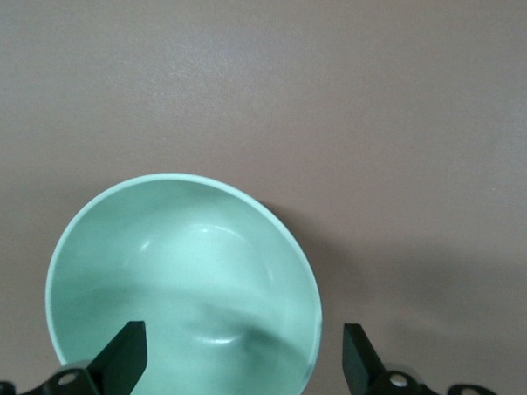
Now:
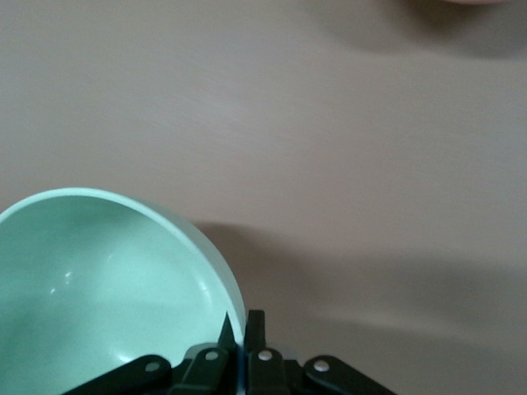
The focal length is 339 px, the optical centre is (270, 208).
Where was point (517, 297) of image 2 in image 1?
[481, 239]
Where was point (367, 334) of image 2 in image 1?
[324, 272]
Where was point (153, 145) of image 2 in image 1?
[104, 59]
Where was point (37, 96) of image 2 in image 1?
out of view
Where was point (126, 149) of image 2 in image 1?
[76, 63]
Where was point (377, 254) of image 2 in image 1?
[339, 187]
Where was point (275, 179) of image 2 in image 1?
[235, 102]
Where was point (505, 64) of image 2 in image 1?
out of view
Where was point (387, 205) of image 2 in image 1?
[353, 135]
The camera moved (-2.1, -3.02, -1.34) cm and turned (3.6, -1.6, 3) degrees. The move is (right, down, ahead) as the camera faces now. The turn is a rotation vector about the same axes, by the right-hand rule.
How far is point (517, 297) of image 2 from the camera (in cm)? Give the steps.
Same point in image 1: (481, 239)
Lens distortion: small
Corrected for the turn = (481, 239) rotated by (-3.6, 1.6, -3) degrees = (498, 250)
Disparity in y = 250 - 297 = -47 px
Pixels from centre = 250 - 208 = 42 px
Depth = (focal length * move down - pixels from centre * move ahead) / disparity = (339 * (-3.02) - 42 * (-1.34)) / (-47) = (-1023.78 - (-56.28)) / (-47) = -967.5 / (-47) = 20.6 cm
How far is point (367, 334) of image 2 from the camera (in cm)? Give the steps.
Same point in image 1: (324, 272)
Lens distortion: small
Corrected for the turn = (324, 272) rotated by (-3.6, 1.6, -3) degrees = (338, 291)
Disparity in y = 291 - 334 = -43 px
Pixels from centre = 291 - 208 = 83 px
Depth = (focal length * move down - pixels from centre * move ahead) / disparity = (339 * (-3.02) - 83 * (-1.34)) / (-43) = (-1023.78 - (-111.22)) / (-43) = -912.56 / (-43) = 21.2 cm
